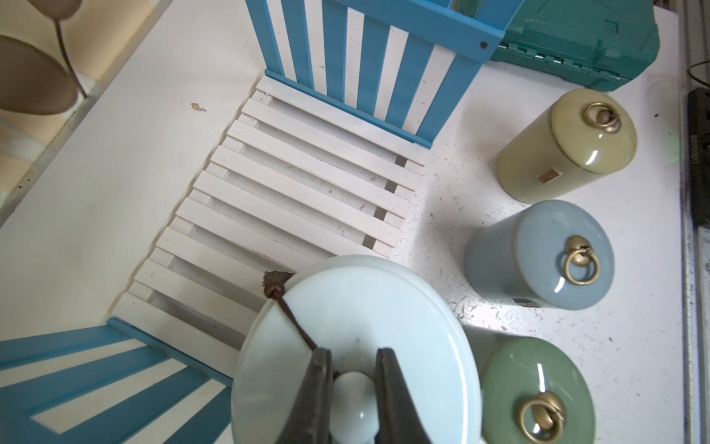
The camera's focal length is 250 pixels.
Where along the depth axis is the surface at <377, 276>, counting from the camera? Give it in centimetres. Say it as you would aloud.
Eleven centimetres.

Where along the depth axis is the surface at <591, 211>, counting from the camera? Give it in centimetres. Say it as you would aloud.
Thirty centimetres.

Where along the depth axis is the surface at <513, 281>, counting from the camera? Give it in centimetres. Say it as you would aloud.
Twenty centimetres.

Where along the depth axis is the surface at <127, 337>, counting from the camera? Give it in centimetres. Say it as you would aloud.
Twenty-one centimetres.

Where along the depth axis is the surface at <605, 280>, counting from the camera? Give it in centimetres. Say it as you would aloud.
Eighteen centimetres.

Where along the depth axis is the surface at <405, 360>, counting from the camera? Give it in centimetres. Say it as you would aloud.
Ten centimetres.

Camera distance of the surface at <246, 39>? Give it in centimetres. Say it as you would aloud.
Thirty-two centimetres.

